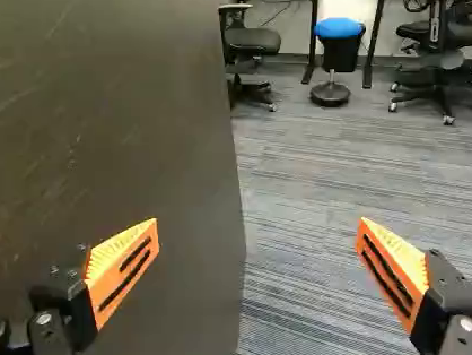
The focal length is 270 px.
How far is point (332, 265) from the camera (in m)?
1.101
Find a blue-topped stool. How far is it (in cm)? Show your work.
Position in the image: (338, 33)
Edge pixels: (334, 106), (340, 18)
Apparent size = √((340 - 334)² + (106 - 18)²) = 88 px
Real size ≈ 61.3 cm
Distance = focal length · real size / apparent size = 270 · 61.3 / 88 = 188.1 cm
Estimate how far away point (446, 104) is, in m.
1.889
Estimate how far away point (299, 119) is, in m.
2.044
